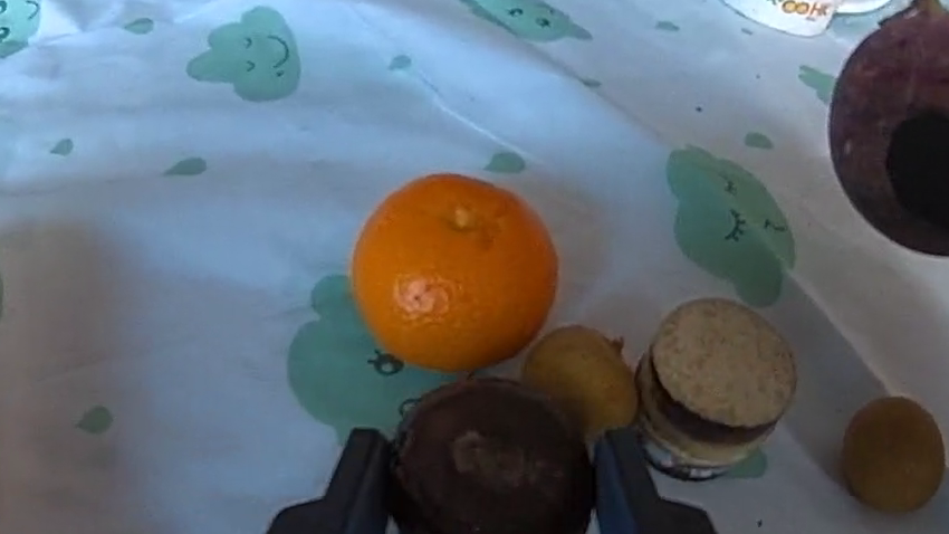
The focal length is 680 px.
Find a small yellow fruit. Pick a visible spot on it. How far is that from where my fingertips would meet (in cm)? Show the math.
Where the fingertips would meet: pixel (490, 455), depth: about 13.1 cm
Small yellow fruit: pixel (580, 373), depth: about 13.6 cm
Ahead = object depth - fingertip depth = 13.6 - 13.1 = 0.5 cm
Right of the fingertips: about 1.8 cm
Down from the fingertips: about -1.5 cm
Distance = sqrt(ahead^2 + right^2 + down^2) = sqrt(0.5^2 + 1.8^2 + (-1.5)^2) = 2.4 cm
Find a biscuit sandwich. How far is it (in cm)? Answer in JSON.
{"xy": [718, 385], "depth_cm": 13.1}
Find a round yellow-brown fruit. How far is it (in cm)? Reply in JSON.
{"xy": [893, 451], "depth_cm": 13.6}
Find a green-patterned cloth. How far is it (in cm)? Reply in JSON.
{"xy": [174, 70], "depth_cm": 23.2}
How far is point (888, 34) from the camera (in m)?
0.107
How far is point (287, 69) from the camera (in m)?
0.239
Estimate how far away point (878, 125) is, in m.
0.106
